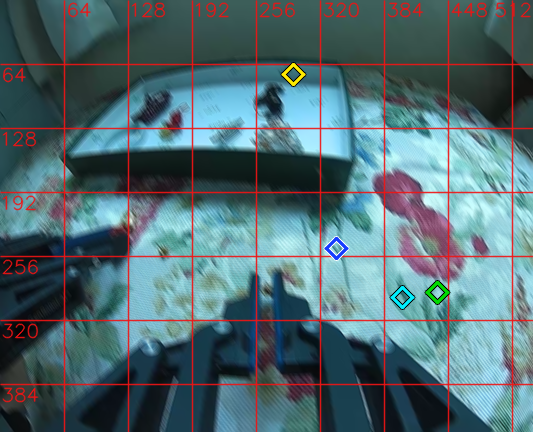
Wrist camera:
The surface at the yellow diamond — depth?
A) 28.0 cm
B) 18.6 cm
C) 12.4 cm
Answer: A)
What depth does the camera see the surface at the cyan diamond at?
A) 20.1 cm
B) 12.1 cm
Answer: B)
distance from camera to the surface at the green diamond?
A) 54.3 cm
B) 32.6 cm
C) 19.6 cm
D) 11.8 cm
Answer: D)
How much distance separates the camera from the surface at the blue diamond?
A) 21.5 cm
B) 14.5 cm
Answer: B)
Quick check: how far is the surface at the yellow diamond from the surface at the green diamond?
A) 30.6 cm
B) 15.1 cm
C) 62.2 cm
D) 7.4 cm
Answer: A)
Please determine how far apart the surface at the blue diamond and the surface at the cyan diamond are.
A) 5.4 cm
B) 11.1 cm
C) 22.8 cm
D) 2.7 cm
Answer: A)
